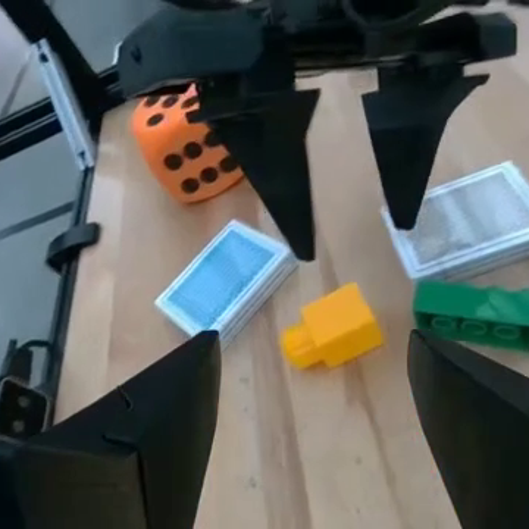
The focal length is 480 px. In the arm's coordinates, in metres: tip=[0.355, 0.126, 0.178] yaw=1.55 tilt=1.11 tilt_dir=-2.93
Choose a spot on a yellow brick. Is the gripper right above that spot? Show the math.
Yellow brick: pixel (335, 335)
Going straight down, the gripper lands at: (436, 514)
Gap right in the image ≈ -0.032 m
Gap up in the image ≈ 0.089 m
Image right, in the arm's axes = (cos(yaw), sin(yaw)) = (cos(1.55), sin(1.55)) = (0.021, 1.000)
Image up, in the arm's axes = (-sin(yaw), cos(yaw)) = (-1.000, 0.021)
Move = gap right × image right + gap up × image up = -0.032 × (0.021, 1.000) + 0.089 × (-1.000, 0.021) = (-0.090, -0.030) m
Goal = tip + move = (0.355, 0.126) + (-0.090, -0.030) = (0.265, 0.096) m
Length of the move = √((-0.090)² + (-0.030)²) = 0.095 m
Lined up (within 0.02 m)? 0.095 ≥ 0.02, so no
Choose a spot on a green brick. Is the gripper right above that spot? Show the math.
Green brick: pixel (490, 316)
Going straight down, the gripper lands at: (436, 514)
Gap right in the image ≈ 0.050 m
Gap up in the image ≈ 0.083 m
Image right, in the arm's axes = (cos(yaw), sin(yaw)) = (cos(1.55), sin(1.55)) = (0.021, 1.000)
Image up, in the arm's axes = (-sin(yaw), cos(yaw)) = (-1.000, 0.021)
Move = gap right × image right + gap up × image up = 0.050 × (0.021, 1.000) + 0.083 × (-1.000, 0.021) = (-0.082, 0.052) m
Goal = tip + move = (0.355, 0.126) + (-0.082, 0.052) = (0.273, 0.178) m
Length of the move = √((-0.082)² + 0.052²) = 0.097 m
Lined up (within 0.02 m)? 0.097 ≥ 0.02, so no
